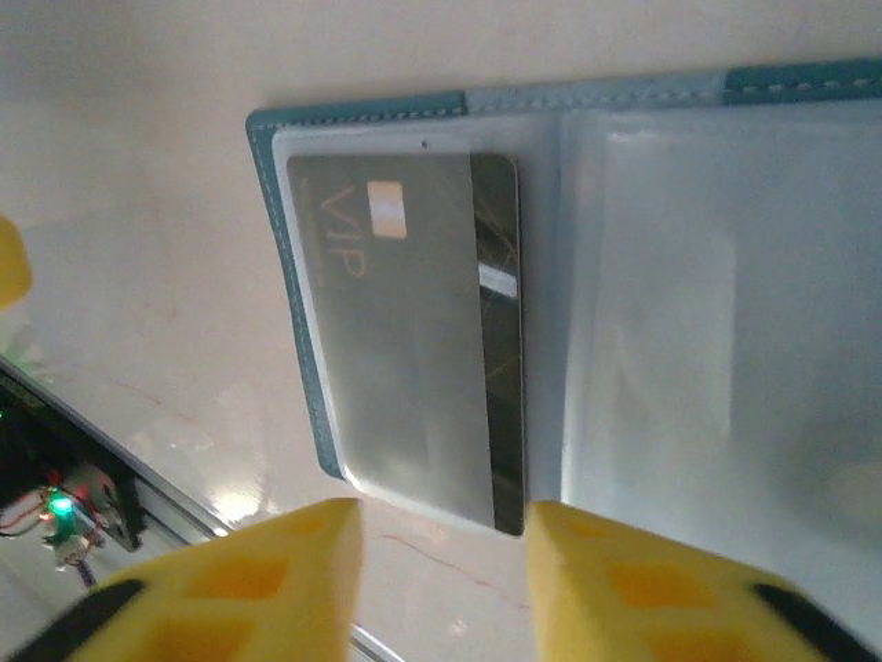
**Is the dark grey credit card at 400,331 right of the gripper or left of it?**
left

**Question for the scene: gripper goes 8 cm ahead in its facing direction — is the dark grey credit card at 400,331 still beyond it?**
no

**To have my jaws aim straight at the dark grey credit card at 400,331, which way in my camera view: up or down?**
up

